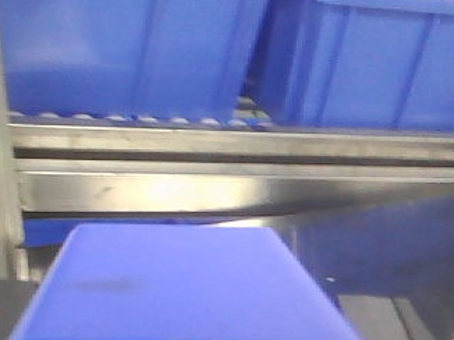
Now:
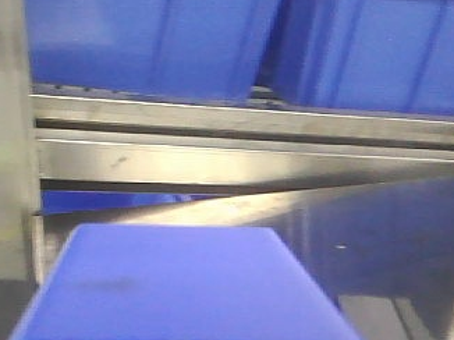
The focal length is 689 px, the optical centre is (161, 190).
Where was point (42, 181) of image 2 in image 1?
[24, 213]
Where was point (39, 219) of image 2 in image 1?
[23, 252]
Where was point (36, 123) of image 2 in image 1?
[15, 152]
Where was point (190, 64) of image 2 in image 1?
[172, 84]
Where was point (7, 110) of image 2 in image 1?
out of view
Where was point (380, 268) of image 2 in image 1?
hidden
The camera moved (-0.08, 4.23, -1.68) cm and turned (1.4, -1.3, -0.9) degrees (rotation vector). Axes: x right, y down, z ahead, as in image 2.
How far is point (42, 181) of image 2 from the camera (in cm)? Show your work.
In image 1: (24, 213)
Lens distortion: small
Without the rotation = (24, 213) rotated by (-1.4, 1.3, 0.9) degrees = (40, 228)
Parallax in y = 228 − 181 = 47 px
Pixels from centre = 228 − 190 = 38 px
Depth = (focal length × move down − pixels from centre × move ahead) ÷ parallax = (689 × 4.23 − 38 × (-1.68)) ÷ 47 = (2914.47 − (-63.84)) ÷ 47 = 2978.31 ÷ 47 = 63.4 cm
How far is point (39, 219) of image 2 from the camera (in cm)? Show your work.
In image 1: (23, 252)
Lens distortion: small
Without the rotation = (23, 252) rotated by (-1.4, 1.3, 0.9) degrees = (38, 267)
Parallax in y = 267 − 219 = 48 px
Pixels from centre = 267 − 190 = 77 px
Depth = (focal length × move down − pixels from centre × move ahead) ÷ parallax = (689 × 4.23 − 77 × (-1.68)) ÷ 48 = (2914.47 − (-129.36)) ÷ 48 = 3043.83 ÷ 48 = 63.4 cm
